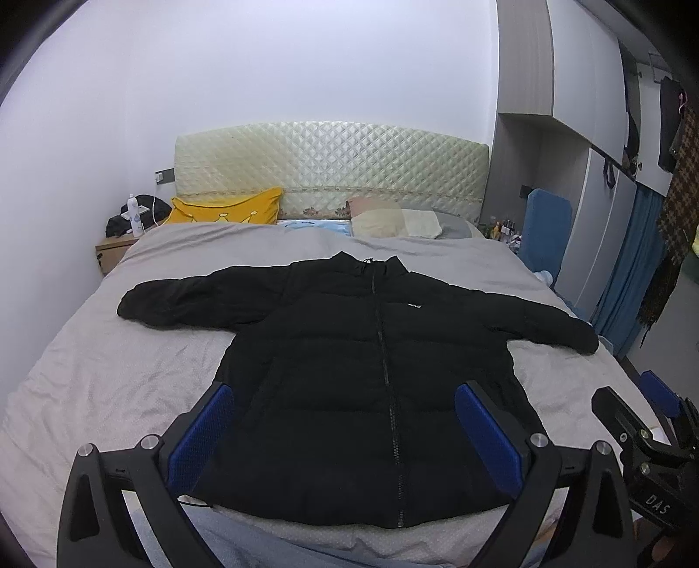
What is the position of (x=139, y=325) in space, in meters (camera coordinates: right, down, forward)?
(-0.538, 0.052, 0.549)

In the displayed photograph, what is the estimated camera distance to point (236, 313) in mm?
557

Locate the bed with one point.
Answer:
(109, 384)

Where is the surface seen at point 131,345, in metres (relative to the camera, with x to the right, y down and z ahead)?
(-0.517, 0.095, 0.490)

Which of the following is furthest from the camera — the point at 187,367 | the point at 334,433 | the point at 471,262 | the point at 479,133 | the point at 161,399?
the point at 479,133

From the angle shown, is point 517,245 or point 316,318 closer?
point 316,318

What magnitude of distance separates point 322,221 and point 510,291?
895 mm

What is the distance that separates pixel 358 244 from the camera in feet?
3.193

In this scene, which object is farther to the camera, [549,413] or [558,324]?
[558,324]

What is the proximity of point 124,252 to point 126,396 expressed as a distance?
1.066m

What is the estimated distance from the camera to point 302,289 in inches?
25.56

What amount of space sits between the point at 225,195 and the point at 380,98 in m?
0.971

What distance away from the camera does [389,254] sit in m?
0.928

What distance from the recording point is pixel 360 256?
89.8cm

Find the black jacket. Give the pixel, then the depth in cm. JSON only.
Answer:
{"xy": [375, 384], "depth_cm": 41.4}

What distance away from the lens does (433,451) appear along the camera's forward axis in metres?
0.313

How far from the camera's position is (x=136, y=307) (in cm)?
56.0

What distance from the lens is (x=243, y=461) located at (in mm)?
290

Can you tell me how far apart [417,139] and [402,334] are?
1.137 metres
